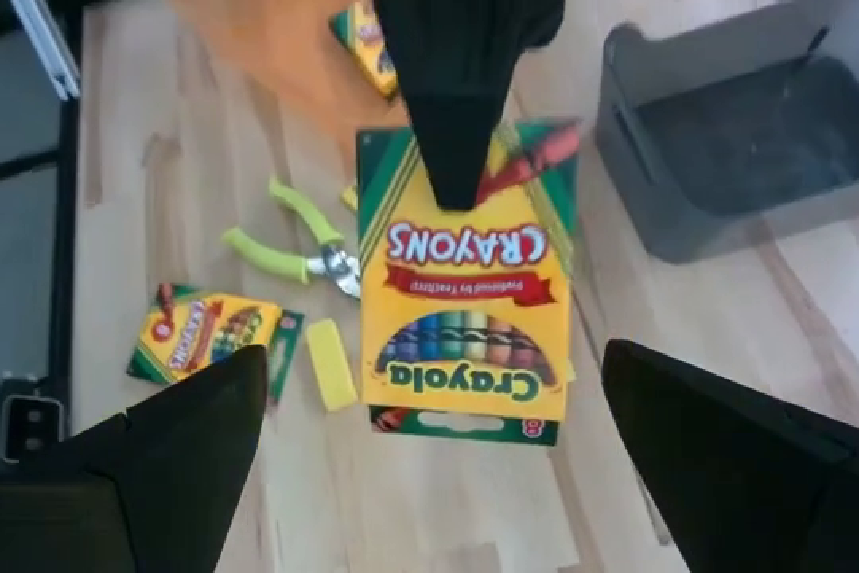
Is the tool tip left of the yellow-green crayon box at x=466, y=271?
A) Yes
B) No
A
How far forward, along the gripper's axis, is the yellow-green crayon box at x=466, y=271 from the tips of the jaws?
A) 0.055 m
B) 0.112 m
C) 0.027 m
A
